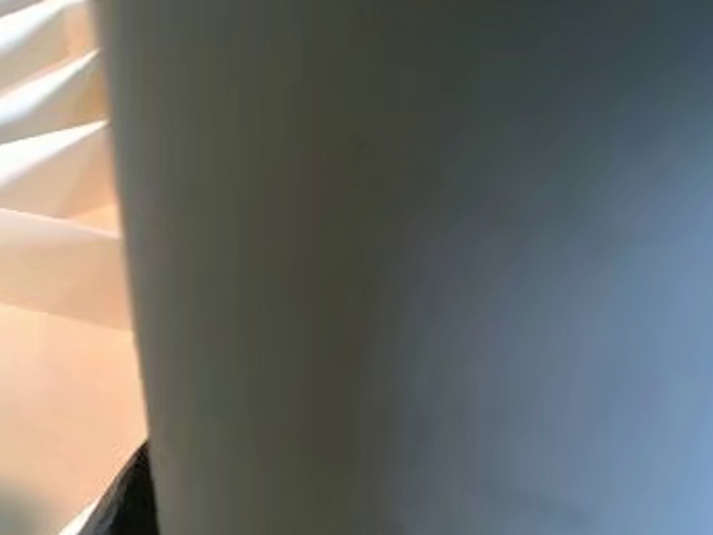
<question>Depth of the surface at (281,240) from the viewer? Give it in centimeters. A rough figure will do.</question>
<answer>approx. 5 centimeters</answer>
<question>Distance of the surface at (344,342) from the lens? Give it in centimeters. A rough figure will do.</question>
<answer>approx. 5 centimeters</answer>
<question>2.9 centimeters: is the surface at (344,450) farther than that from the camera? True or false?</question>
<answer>true</answer>
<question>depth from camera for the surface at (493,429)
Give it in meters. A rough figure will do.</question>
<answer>approx. 0.05 meters</answer>
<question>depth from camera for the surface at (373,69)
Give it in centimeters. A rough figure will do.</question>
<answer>approx. 5 centimeters</answer>
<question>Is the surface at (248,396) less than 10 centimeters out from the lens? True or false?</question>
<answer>true</answer>
